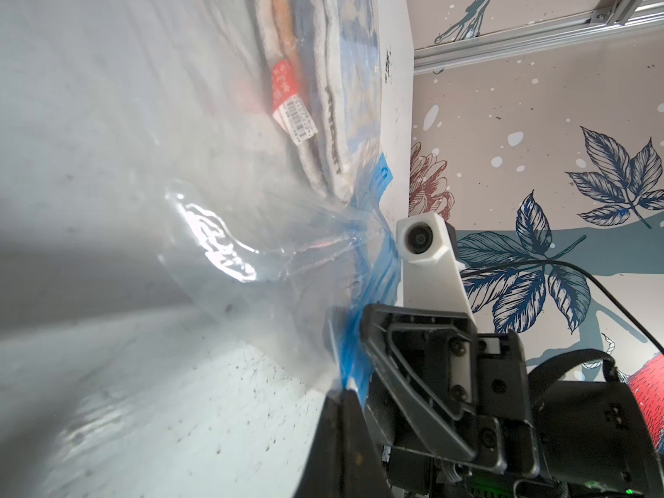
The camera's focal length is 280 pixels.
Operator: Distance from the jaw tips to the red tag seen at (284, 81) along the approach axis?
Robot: Around 92 mm forward.
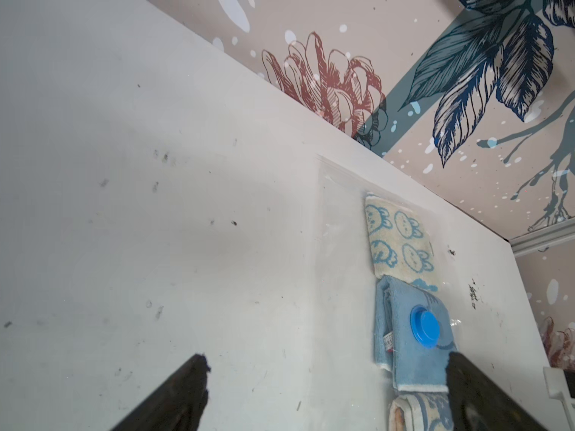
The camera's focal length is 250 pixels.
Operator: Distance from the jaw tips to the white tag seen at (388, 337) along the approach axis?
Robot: Around 169 mm forward.
